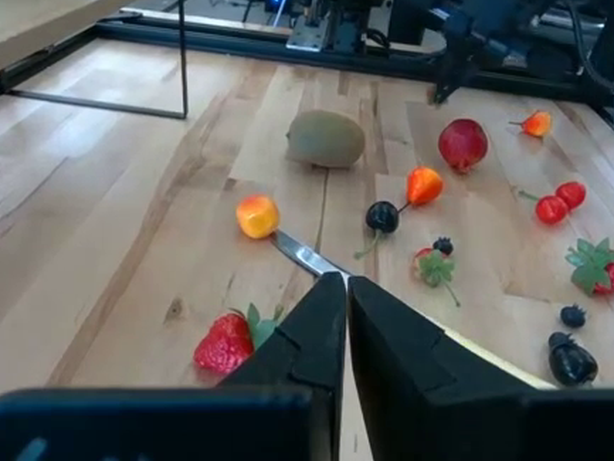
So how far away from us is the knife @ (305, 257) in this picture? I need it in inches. 12.9in
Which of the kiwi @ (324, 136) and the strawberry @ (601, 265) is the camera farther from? The kiwi
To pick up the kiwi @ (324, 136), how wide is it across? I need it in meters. 0.048m
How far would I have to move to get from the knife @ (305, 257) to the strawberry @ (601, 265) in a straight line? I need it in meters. 0.209m
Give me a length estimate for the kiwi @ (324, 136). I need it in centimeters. 7.1cm
